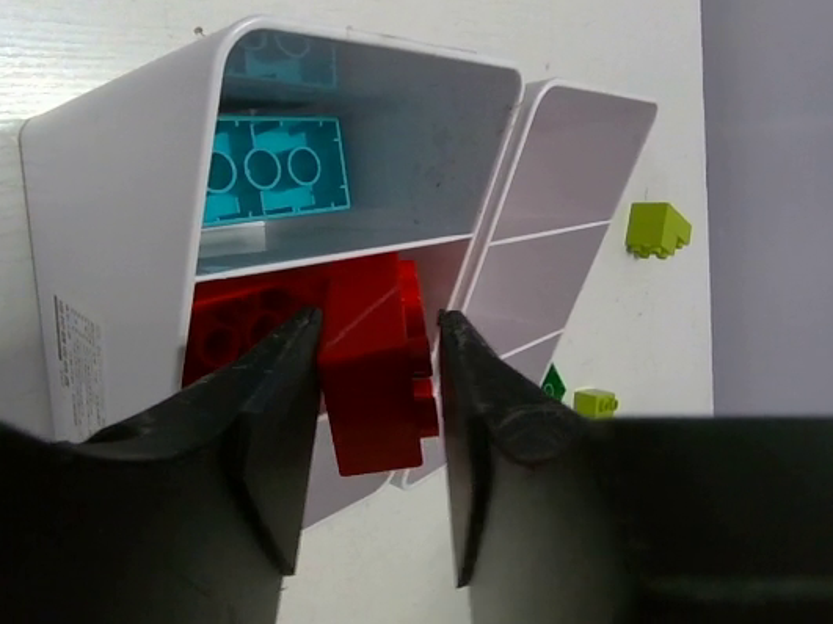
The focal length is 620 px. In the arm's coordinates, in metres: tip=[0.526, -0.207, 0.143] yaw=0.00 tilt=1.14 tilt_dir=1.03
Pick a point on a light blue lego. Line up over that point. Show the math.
Light blue lego: pixel (276, 168)
Spot straight below the gripper: (380, 322)
Error right in the picture ≈ 0.010 m, ignoring height (the point only appears left of the landing spot because of the viewpoint)
Error up in the picture ≈ 0.044 m
Picture right, in the arm's axes = (cos(yaw), sin(yaw)) = (cos(0.00), sin(0.00)) = (1.000, 0.000)
Picture up, in the arm's axes = (-sin(yaw), cos(yaw)) = (0.000, 1.000)
Move = error right × picture right + error up × picture up = 0.010 × (1.000, 0.000) + 0.044 × (0.000, 1.000) = (0.010, 0.044) m
New position = tip + move = (0.526, -0.207) + (0.010, 0.044) = (0.536, -0.163) m
Distance to move = √(0.010² + 0.044²) = 0.045 m
Already lined up (within 0.02 m)? 0.045 ≥ 0.02, so no
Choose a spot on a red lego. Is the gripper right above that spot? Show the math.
Red lego: pixel (374, 358)
Spot straight below the gripper: (380, 322)
Error right in the picture ≈ -0.018 m
Error up in the picture ≈ -0.005 m
Picture right, in the arm's axes = (cos(yaw), sin(yaw)) = (cos(0.00), sin(0.00)) = (1.000, 0.000)
Picture up, in the arm's axes = (-sin(yaw), cos(yaw)) = (0.000, 1.000)
Move = error right × picture right + error up × picture up = -0.018 × (1.000, 0.000) + (-0.005) × (0.000, 1.000) = (-0.018, -0.005) m
New position = tip + move = (0.526, -0.207) + (-0.018, -0.005) = (0.508, -0.212) m
Distance to move = √((-0.018)² + (-0.005)²) = 0.019 m
Lined up (within 0.02 m)? 0.019 < 0.02, so yes
